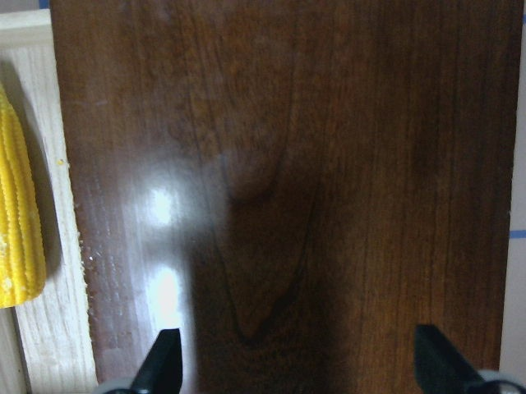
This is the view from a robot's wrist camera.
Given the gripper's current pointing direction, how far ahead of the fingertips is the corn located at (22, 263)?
127 millimetres
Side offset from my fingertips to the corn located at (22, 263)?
Left by 197 millimetres
